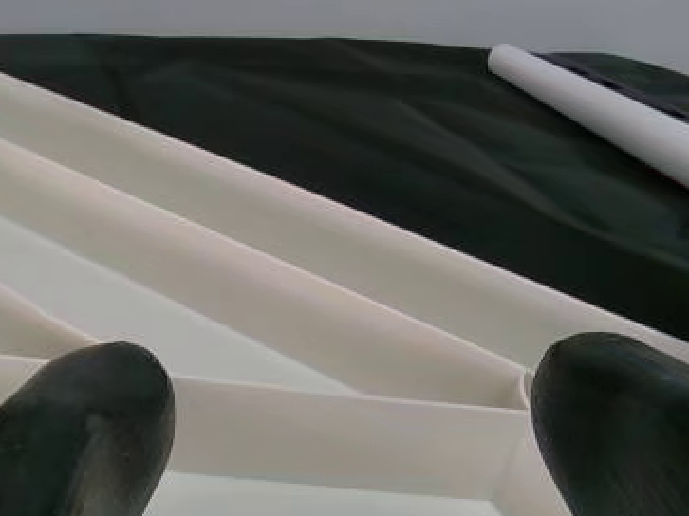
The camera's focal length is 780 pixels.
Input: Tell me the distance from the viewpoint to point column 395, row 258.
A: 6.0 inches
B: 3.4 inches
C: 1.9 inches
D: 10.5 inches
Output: D
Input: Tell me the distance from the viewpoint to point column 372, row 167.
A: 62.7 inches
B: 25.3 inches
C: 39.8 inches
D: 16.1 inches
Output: D
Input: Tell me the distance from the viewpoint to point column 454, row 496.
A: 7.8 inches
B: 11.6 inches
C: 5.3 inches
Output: A
